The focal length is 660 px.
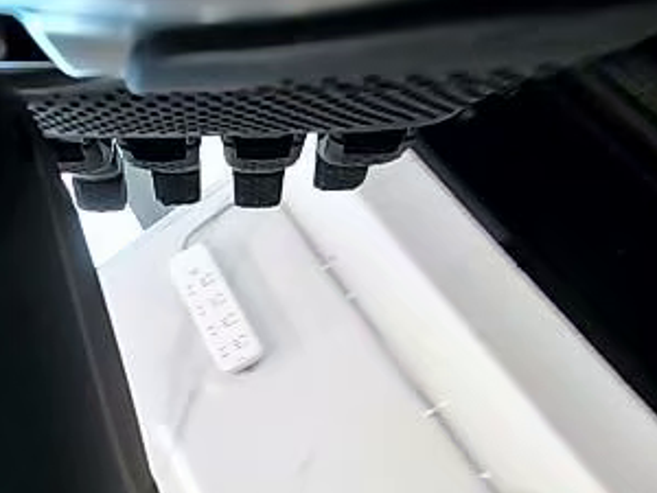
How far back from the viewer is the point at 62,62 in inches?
2.37

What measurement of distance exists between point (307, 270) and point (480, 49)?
0.942 m

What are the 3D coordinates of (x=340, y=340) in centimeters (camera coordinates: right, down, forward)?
(1.5, 13.3, 93.8)

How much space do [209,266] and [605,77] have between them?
0.673 m

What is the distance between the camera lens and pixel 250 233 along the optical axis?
1048 mm

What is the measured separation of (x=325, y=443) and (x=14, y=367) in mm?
872

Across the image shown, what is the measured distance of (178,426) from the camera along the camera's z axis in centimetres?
93.7

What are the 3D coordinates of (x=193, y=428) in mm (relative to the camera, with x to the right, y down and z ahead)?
(-194, 265, 929)

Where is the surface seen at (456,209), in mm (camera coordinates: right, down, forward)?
(65, -18, 378)

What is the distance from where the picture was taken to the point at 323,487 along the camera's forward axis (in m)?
0.856

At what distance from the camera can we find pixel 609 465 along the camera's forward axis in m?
0.314

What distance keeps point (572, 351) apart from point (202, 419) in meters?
0.695

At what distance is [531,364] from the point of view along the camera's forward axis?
0.339 m

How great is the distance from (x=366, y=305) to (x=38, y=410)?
0.905 m

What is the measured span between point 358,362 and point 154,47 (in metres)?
0.883

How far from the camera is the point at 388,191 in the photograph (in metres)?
0.392

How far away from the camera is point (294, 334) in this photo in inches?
37.66

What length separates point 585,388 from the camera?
1.080 ft
